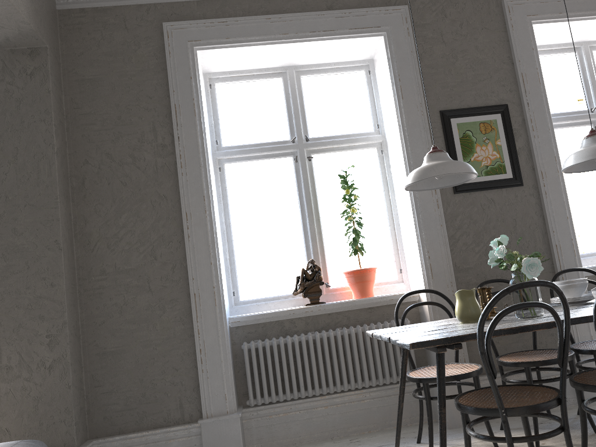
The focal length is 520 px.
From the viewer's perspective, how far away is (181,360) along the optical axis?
3.29 metres

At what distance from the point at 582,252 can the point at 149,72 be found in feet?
22.7

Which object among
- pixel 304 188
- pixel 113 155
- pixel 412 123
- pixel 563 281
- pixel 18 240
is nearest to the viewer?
pixel 563 281

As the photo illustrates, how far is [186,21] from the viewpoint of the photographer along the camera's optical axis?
11.8 feet

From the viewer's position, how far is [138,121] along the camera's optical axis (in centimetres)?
349

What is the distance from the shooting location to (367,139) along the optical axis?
158 inches

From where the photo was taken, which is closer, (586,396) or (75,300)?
(75,300)

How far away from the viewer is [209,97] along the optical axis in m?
3.94

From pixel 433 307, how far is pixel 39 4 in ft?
10.5

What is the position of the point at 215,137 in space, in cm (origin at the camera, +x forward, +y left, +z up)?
(391, 80, 65)

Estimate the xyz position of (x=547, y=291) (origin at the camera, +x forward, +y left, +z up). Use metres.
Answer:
(3.61, -1.59, -0.47)

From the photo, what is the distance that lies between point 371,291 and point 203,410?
1371mm

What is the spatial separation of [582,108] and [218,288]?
728cm

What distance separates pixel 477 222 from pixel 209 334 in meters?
1.99

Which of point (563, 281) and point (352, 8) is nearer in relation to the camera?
point (563, 281)

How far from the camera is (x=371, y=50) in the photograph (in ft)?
13.0

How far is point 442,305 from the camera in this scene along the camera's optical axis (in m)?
3.28

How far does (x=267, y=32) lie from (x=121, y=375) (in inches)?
98.4

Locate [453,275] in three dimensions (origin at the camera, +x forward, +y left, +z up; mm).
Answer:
(3519, -911, -352)

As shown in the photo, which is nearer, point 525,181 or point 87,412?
point 87,412

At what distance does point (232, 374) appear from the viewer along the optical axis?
10.8ft

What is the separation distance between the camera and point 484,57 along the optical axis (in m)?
3.83

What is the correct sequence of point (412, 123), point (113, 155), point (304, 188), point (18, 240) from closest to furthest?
1. point (18, 240)
2. point (113, 155)
3. point (412, 123)
4. point (304, 188)
